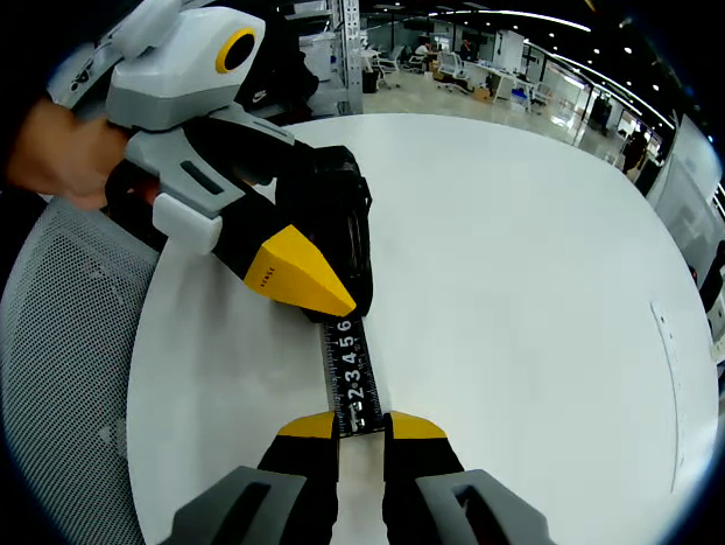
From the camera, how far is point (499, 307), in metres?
0.15 m or so.
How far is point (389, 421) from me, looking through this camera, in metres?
I'd say 0.09 m.
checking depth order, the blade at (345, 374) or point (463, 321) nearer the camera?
The blade at (345, 374) is closest.
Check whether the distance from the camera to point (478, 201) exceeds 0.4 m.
no
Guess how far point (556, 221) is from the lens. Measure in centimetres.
Around 21 cm.
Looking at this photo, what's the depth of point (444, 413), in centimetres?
I'd say 11 cm.
